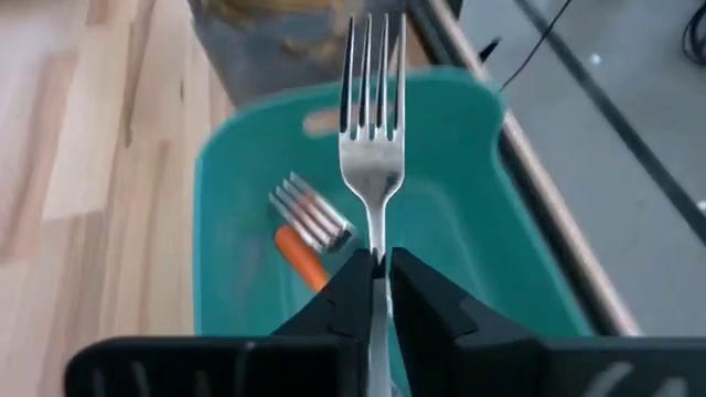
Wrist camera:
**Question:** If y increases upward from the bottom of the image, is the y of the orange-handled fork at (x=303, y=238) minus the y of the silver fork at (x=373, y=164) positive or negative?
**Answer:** negative

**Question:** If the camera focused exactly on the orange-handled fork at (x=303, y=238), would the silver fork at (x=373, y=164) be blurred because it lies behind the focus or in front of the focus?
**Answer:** in front of the focus

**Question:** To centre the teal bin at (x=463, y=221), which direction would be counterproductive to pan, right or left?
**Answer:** left

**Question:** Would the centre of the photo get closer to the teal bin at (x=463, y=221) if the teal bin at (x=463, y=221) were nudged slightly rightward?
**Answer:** no

